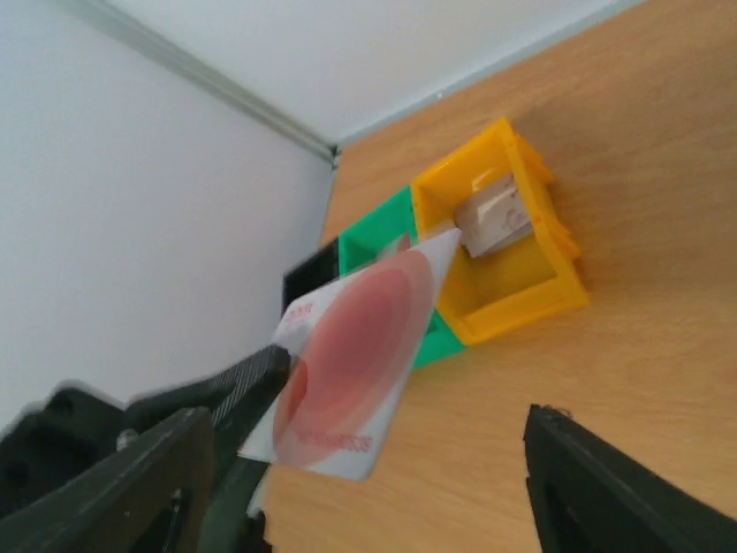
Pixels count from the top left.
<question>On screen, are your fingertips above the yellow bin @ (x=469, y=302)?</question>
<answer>no</answer>
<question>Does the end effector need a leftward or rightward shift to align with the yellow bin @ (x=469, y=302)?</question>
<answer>right</answer>
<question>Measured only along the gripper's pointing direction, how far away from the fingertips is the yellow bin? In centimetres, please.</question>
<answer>31.8 centimetres</answer>
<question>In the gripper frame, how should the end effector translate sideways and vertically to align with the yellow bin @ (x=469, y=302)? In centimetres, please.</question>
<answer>9.8 centimetres right / 14.8 centimetres down</answer>
